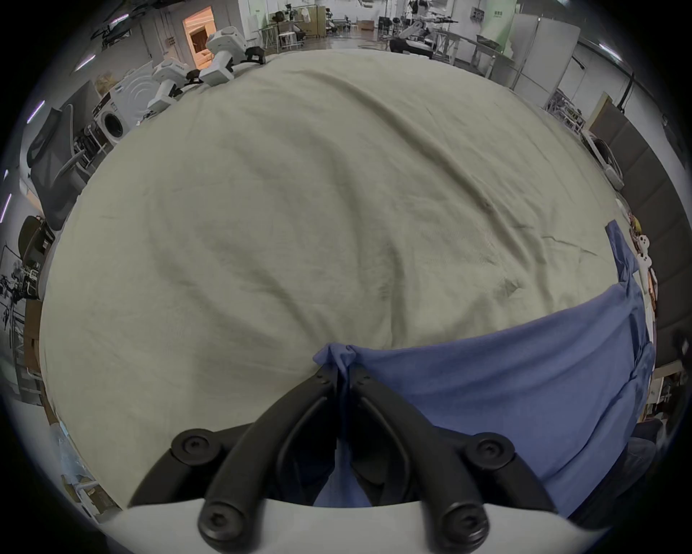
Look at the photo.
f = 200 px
1. Need depth of the surface at (410,121) from the camera.
approx. 16.3 cm
2. What's the distance to the surface at (490,165) from the camera position?
approx. 14.5 cm
3. distance from camera to the surface at (278,268)?
approx. 10.6 cm
4. Are the camera and the surface at (386,106) separated by more than 30 cm? (Y/N)
N
